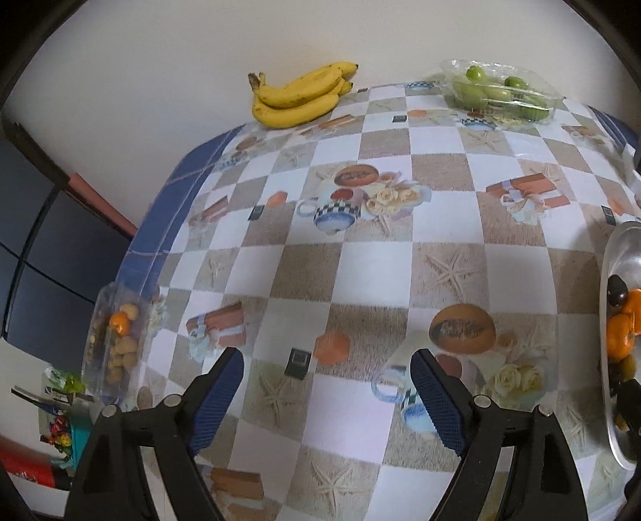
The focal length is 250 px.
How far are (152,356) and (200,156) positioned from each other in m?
0.498

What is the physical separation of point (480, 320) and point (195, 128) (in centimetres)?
76.0

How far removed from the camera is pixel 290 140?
359 mm

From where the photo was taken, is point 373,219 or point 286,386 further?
point 373,219

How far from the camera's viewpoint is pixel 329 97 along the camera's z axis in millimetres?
342

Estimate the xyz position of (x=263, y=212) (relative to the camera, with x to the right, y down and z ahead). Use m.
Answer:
(-0.078, -0.089, 0.299)

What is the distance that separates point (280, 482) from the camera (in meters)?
0.154

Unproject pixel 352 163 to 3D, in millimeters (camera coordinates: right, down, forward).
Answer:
(34, -146, 277)

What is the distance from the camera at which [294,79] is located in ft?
1.249

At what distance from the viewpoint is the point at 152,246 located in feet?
1.340

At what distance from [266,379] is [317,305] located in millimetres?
81

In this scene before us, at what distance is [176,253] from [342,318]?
0.306 metres

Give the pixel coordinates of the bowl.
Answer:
(617,256)

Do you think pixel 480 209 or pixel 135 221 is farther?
pixel 135 221

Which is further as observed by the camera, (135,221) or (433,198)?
(135,221)

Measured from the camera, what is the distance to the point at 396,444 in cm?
14.3

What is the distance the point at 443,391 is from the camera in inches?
2.95

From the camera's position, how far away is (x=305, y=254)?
9.65 inches
